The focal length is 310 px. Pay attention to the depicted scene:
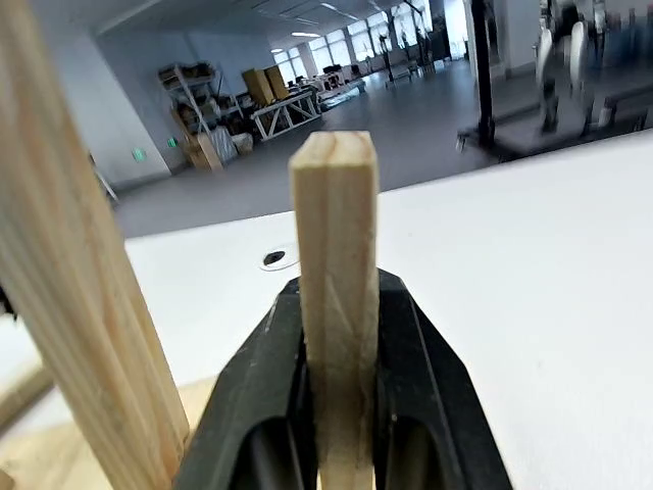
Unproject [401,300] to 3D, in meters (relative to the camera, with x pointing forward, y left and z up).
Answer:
(0.069, -0.014, -0.009)

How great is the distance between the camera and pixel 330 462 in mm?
67

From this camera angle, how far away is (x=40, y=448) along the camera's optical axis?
6.48 inches

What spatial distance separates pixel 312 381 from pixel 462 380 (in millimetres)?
29

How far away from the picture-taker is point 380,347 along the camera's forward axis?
0.061 metres

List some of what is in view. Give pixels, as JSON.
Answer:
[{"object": "short crossbar", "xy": [334, 296]}]

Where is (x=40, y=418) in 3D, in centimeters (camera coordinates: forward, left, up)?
(21.2, 20.7, -11.0)

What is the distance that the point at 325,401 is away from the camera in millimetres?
62

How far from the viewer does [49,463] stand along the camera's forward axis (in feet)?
0.507

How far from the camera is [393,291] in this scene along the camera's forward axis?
2.80 inches

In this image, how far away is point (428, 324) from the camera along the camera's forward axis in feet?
0.219

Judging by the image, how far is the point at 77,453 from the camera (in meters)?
0.157
